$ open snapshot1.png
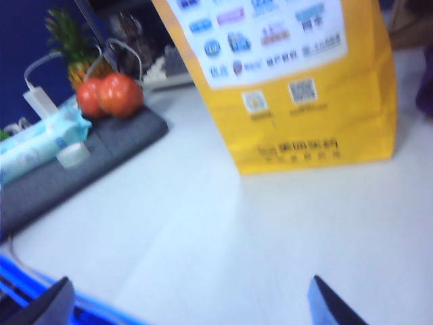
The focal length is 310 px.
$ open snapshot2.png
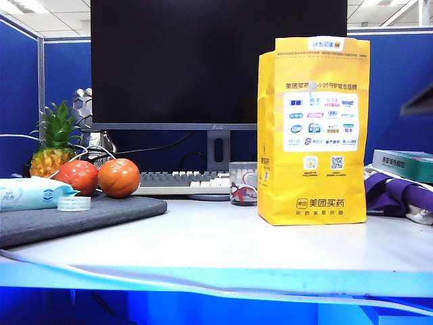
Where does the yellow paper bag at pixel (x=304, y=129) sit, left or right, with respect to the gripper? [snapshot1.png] Right
